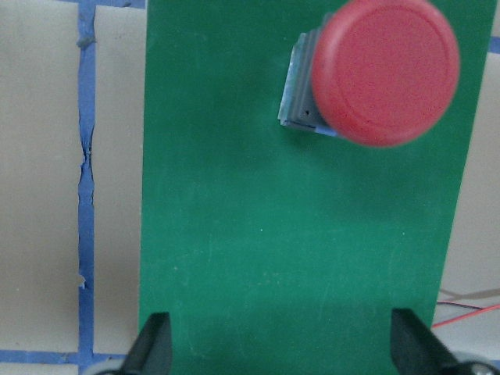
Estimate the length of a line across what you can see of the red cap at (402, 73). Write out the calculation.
True span ~ 4.6 cm
Edge pixels: (311, 73), (458, 73)
Span in pixels = 458 - 311 = 147 px
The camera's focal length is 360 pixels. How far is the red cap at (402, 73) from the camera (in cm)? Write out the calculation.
Depth = focal length * true span / span in pixels = 360 * 4.6 / 147 = 11.3 cm
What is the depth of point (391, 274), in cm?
18.1
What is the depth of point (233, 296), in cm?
17.6
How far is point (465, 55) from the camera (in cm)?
16.1
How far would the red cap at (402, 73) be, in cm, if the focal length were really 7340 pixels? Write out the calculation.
Depth = focal length * true span / span in pixels = 7340 * 4.6 / 147 = 229.7 cm
